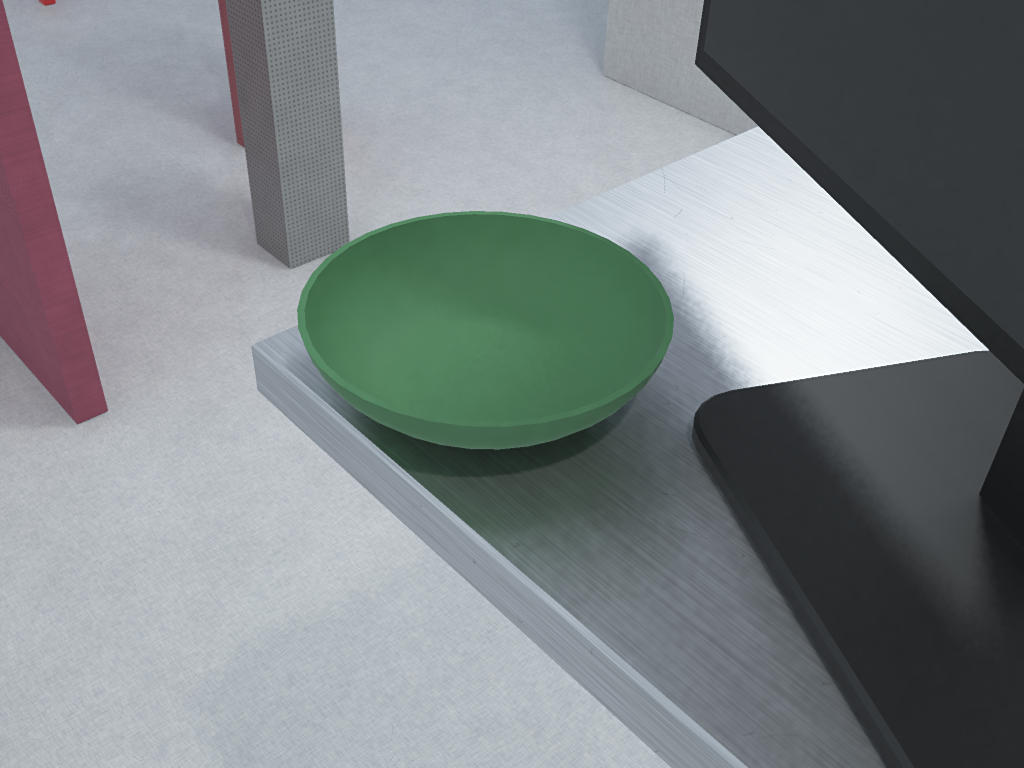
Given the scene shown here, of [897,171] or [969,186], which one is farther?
[897,171]

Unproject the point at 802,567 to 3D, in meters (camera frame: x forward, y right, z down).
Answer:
(0.381, 0.102, 0.064)

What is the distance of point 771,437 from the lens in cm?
43.5

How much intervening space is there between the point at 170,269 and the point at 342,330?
5.064ft

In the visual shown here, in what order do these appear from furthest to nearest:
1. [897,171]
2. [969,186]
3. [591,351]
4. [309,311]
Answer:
1. [591,351]
2. [309,311]
3. [897,171]
4. [969,186]

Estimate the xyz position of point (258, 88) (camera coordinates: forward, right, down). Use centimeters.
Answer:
(173.6, -40.5, -47.2)

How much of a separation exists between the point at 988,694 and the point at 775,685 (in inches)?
2.57

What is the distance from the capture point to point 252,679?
1.248m

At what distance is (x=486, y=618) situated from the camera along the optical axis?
132.8cm

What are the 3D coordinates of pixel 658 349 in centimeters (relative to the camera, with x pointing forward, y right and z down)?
(43.5, 5.9, -1.4)

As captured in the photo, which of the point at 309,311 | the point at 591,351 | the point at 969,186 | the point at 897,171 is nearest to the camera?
the point at 969,186

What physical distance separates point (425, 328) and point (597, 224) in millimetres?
136

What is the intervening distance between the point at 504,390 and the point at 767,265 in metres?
0.175

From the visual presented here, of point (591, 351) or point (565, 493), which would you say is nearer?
point (565, 493)

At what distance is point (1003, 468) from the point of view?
1.302 ft

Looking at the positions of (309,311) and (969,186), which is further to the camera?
(309,311)

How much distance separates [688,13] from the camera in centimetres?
236.5

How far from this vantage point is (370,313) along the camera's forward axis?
485 millimetres

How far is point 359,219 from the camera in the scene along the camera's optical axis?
6.774ft

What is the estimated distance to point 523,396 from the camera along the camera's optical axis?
1.505ft

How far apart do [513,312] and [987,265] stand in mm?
209

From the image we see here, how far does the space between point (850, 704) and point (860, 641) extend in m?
0.021

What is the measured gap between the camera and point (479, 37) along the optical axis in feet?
9.204
